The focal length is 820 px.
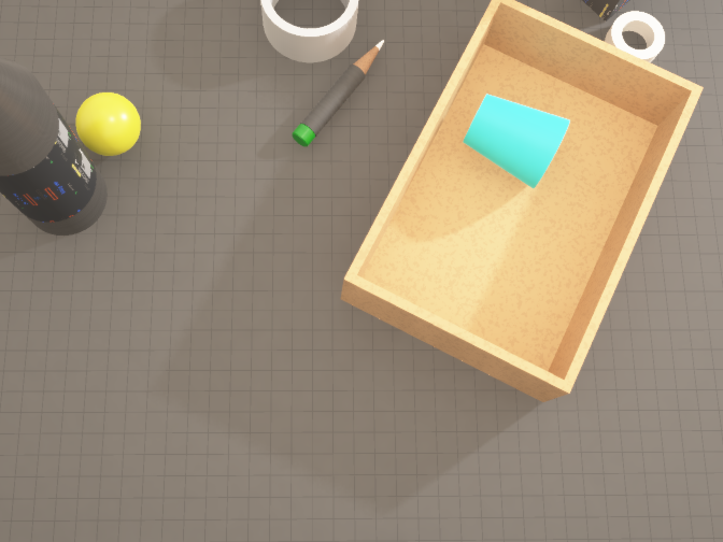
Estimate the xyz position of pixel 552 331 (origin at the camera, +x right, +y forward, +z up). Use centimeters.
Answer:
(17.0, 73.5, -5.4)

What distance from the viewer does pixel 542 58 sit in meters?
0.780

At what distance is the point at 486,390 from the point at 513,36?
0.331 metres

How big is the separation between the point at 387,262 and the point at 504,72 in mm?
225

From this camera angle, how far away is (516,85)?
79.4cm

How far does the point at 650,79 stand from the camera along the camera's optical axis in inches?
28.90

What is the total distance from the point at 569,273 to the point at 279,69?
336 millimetres

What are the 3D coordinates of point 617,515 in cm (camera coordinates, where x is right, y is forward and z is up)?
(21.7, 70.1, -20.8)

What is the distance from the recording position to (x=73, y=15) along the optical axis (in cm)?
78.8

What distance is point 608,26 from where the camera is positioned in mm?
820

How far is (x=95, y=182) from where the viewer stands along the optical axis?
0.702 metres

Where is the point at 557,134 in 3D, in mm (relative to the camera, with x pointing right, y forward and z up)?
(169, 709, 117)

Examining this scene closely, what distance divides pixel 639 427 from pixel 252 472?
13.34 inches

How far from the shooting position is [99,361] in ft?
2.316

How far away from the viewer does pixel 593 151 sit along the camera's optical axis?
78.2 centimetres

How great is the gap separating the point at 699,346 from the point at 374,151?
0.344 meters

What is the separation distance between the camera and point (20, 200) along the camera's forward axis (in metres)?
0.640
